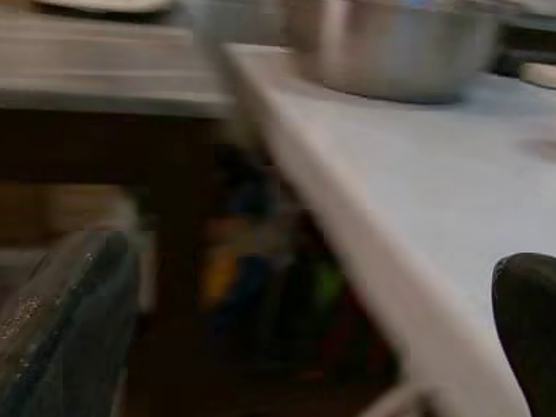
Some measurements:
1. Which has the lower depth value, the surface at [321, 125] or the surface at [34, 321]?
the surface at [34, 321]
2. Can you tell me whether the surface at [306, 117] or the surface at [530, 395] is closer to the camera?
the surface at [530, 395]
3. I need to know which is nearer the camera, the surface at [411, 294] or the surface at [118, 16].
the surface at [411, 294]
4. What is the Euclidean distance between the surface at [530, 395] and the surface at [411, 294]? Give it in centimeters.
approx. 16.4 cm
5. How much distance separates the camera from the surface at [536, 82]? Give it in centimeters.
approx. 77.5 cm
